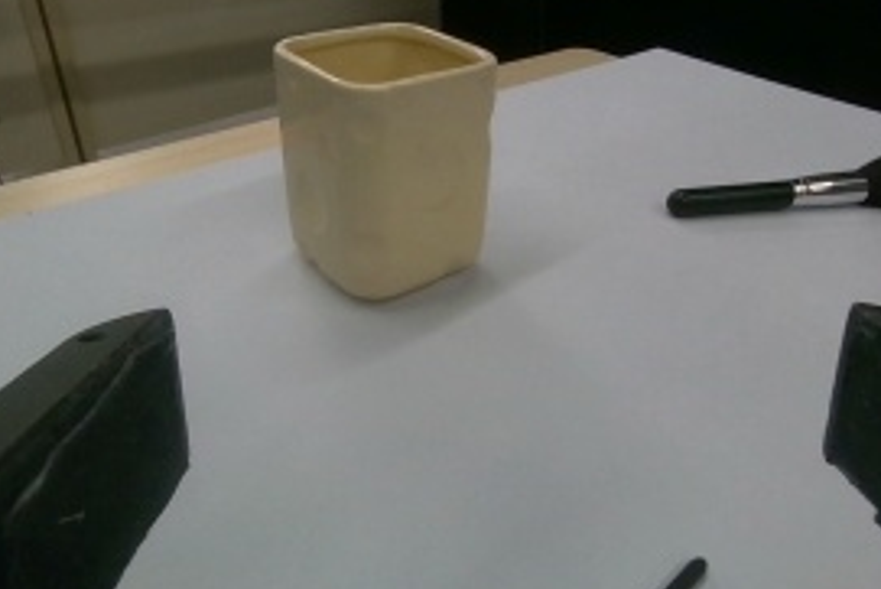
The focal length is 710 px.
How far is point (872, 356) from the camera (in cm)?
8.5
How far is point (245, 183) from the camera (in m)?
0.442
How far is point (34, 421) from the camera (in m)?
0.066
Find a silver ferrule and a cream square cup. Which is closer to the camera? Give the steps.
Silver ferrule: pixel (833, 187), depth ≈ 43.1 cm
Cream square cup: pixel (427, 141), depth ≈ 30.1 cm
Comparison: 30.1 < 43.1
Closer: cream square cup
